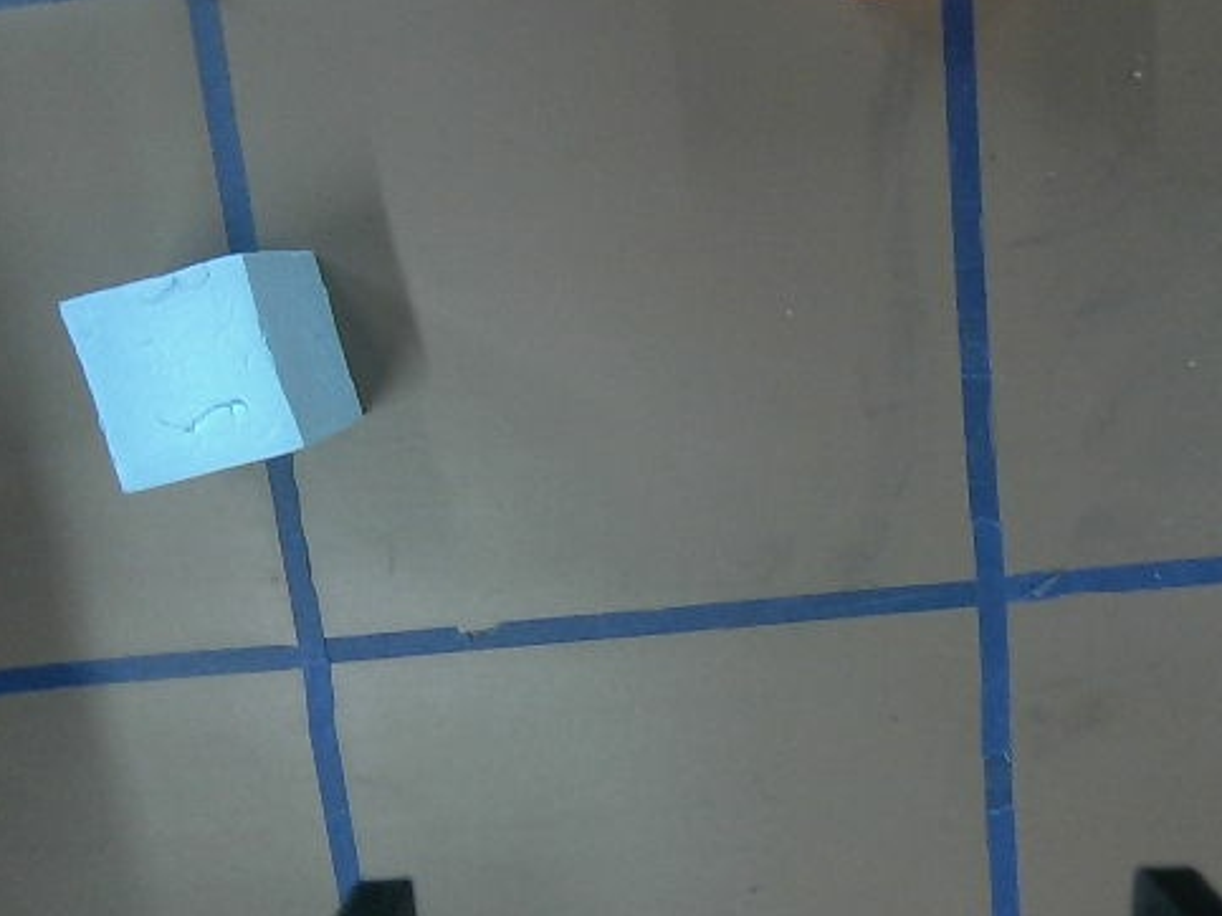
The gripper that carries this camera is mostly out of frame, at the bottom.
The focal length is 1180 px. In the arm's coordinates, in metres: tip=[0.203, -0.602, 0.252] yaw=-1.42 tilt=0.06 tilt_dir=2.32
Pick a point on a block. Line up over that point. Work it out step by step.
Block: at (211, 360)
Going straight down, the gripper lands at: (754, 534)
Offset right in the picture: about -0.160 m
Offset up in the picture: about 0.067 m
Picture right, in the arm's axes = (cos(yaw), sin(yaw)) = (cos(-1.42), sin(-1.42)) = (0.150, -0.989)
Picture up, in the arm's axes = (-sin(yaw), cos(yaw)) = (0.989, 0.150)
Move = offset right * picture right + offset up * picture up = -0.160 * (0.150, -0.989) + 0.067 * (0.989, 0.150) = (0.042, 0.168) m
New position = tip + move = (0.203, -0.602) + (0.042, 0.168) = (0.245, -0.434) m
Length of the move = sqrt(0.042^2 + 0.168^2) = 0.173 m
Lined up before moving (within 0.02 m)? 0.173 >= 0.02, so no
